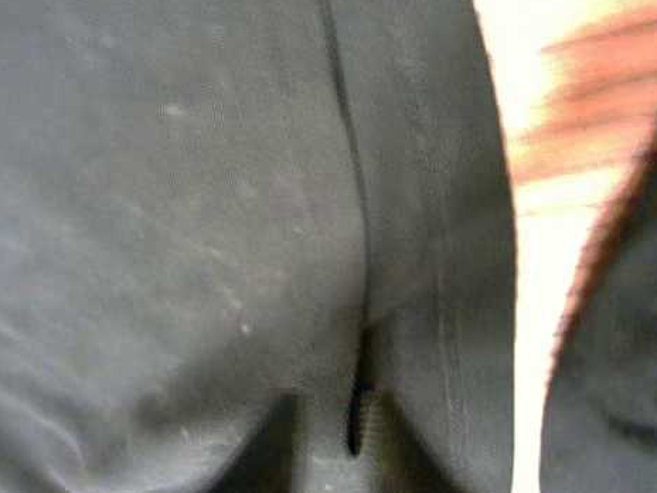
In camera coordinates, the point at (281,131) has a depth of 118mm.
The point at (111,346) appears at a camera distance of 183mm.
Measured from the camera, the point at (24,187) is 158mm away.
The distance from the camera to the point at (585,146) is 96mm.
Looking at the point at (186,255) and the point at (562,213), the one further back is the point at (186,255).
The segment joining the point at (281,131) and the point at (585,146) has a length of 71mm.
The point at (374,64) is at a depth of 104mm.
